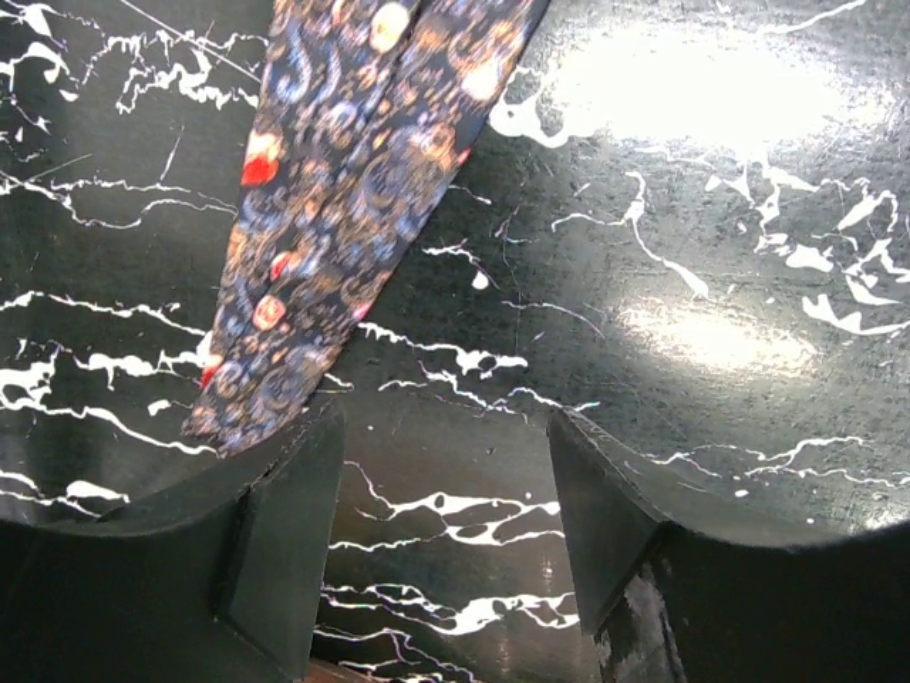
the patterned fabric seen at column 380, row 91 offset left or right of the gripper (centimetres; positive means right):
-2.3
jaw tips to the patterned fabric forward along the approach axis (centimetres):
9.3
